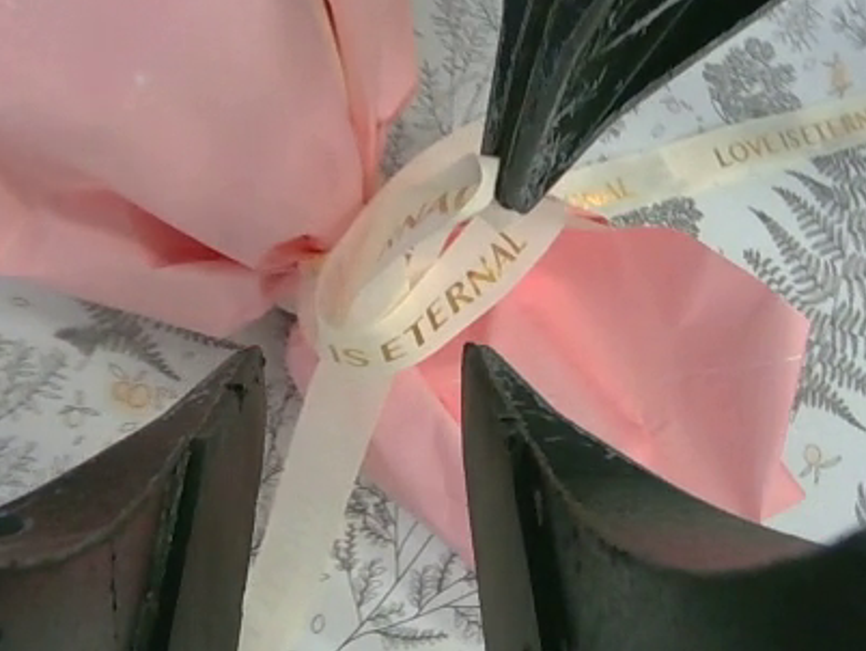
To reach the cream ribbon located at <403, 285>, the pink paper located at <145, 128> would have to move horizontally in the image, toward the right.
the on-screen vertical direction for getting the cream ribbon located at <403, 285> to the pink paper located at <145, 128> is up
